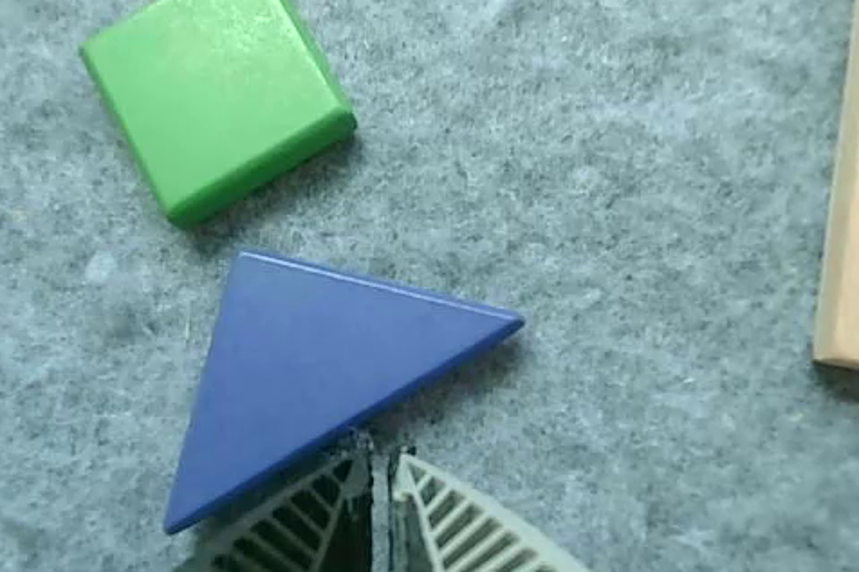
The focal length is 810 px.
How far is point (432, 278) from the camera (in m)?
0.14
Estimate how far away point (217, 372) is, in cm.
12.9
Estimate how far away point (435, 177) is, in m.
0.14
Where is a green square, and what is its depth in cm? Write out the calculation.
Position in the image: (221, 83)
Edge pixels: (126, 140), (308, 36)
Size in pixels = sqrt((308 - 126)^2 + (140 - 36)^2) = 210 px
True size: about 3.4 cm
Distance from the camera = focal length * true size / size in pixels = 810 * 3.4 / 210 = 13.1 cm
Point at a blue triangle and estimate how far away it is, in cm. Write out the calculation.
Position in the image: (329, 372)
Edge pixels: (238, 253), (348, 431)
Size in pixels = sqrt((348 - 238)^2 + (431 - 253)^2) = 209 px
True size: about 3.3 cm
Distance from the camera = focal length * true size / size in pixels = 810 * 3.3 / 209 = 12.8 cm
